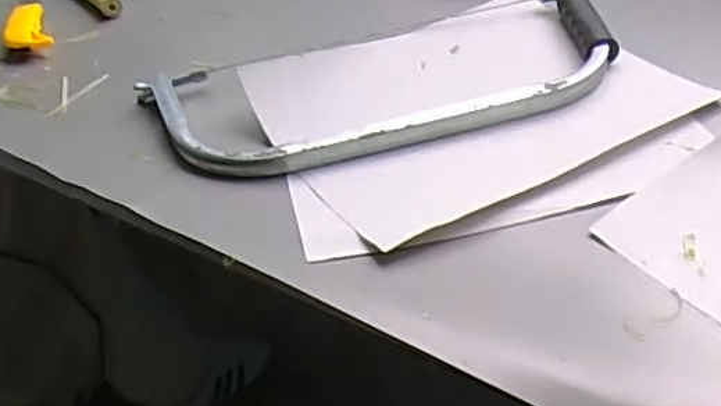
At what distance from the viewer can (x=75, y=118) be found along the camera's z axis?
618mm

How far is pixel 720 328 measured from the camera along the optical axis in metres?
0.376

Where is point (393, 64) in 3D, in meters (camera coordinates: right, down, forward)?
(0.026, -0.108, 0.612)

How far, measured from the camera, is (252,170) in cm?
53.1

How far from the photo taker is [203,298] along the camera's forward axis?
1171 mm

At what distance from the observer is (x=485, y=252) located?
0.443 meters

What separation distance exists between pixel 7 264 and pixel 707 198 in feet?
2.474

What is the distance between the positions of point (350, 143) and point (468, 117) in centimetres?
8.2

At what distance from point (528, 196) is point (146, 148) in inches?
10.94

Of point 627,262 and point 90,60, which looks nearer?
point 627,262

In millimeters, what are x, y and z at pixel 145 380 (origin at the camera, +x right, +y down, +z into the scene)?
(-294, 243, 1124)

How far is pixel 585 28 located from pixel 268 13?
0.301 metres

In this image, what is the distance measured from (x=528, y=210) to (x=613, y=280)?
70 millimetres

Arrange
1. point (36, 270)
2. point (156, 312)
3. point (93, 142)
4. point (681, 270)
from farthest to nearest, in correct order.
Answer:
point (156, 312), point (36, 270), point (93, 142), point (681, 270)

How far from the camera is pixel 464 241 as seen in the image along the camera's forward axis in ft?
1.479

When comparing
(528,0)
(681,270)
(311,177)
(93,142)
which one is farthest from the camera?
(528,0)

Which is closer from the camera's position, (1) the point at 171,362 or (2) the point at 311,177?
(2) the point at 311,177

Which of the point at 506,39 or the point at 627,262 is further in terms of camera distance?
the point at 506,39

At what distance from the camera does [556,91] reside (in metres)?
0.536

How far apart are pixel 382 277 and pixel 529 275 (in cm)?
8.0

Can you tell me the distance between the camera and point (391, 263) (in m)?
0.439

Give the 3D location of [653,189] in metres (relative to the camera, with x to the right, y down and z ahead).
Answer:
(0.176, -0.008, 0.461)

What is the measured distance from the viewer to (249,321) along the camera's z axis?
4.041 feet
